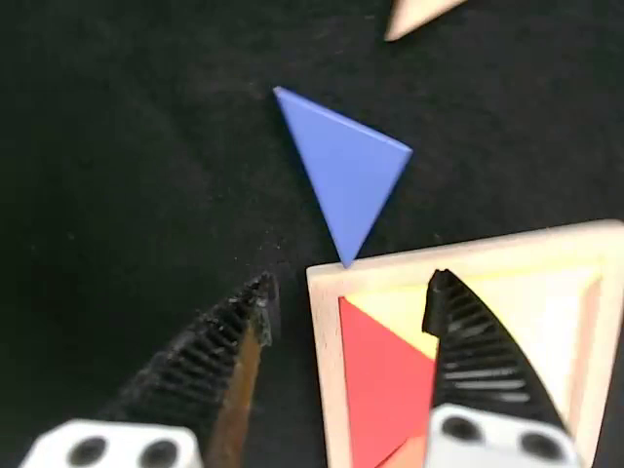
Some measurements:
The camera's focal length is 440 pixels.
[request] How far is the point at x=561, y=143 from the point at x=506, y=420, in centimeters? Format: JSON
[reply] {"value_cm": 12}
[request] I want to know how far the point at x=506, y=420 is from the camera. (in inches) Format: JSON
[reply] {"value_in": 3}
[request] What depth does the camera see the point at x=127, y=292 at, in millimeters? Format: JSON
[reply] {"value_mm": 170}
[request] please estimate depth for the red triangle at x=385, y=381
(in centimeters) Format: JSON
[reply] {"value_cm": 20}
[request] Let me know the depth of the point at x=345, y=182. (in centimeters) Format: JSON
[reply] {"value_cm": 16}
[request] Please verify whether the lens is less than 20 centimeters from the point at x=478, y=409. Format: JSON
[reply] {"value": true}
